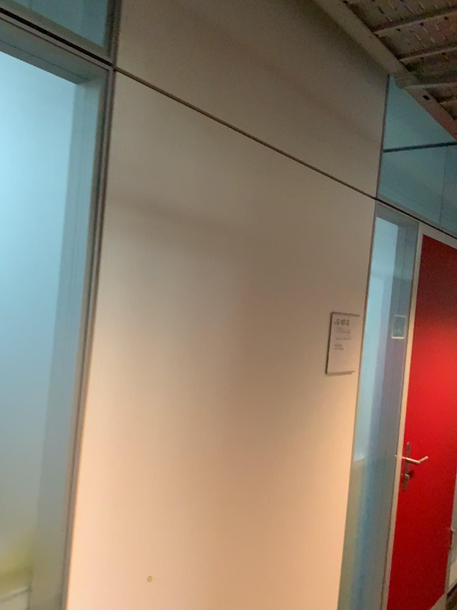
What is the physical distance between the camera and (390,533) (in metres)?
2.50

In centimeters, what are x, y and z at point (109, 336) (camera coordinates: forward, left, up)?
(111, 25, -6)

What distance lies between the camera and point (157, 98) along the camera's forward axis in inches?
46.1

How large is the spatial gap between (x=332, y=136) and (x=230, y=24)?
570mm

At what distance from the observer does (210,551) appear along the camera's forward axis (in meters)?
1.44

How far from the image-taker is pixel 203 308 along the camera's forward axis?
1341 millimetres

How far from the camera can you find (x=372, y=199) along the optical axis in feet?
6.78

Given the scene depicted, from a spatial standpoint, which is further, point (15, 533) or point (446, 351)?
point (446, 351)

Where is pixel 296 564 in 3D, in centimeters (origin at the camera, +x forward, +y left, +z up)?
(180, -23, -86)

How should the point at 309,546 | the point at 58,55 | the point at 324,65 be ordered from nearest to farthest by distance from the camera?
the point at 58,55 < the point at 324,65 < the point at 309,546

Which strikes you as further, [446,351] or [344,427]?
[446,351]

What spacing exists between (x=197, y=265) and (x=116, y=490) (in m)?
0.54

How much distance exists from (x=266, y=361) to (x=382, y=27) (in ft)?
2.94

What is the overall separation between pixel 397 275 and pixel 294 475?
1.14m

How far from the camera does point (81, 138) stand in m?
1.09

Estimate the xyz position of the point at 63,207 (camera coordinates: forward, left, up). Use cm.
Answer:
(112, 34, 20)

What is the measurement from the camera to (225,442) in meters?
1.45

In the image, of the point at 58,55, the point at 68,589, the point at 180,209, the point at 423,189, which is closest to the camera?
the point at 58,55

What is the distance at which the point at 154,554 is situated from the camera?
1.27m

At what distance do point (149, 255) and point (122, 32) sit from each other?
453mm

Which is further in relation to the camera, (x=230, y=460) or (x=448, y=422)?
(x=448, y=422)

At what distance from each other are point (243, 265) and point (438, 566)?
2.59m

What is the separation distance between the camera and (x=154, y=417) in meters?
1.24
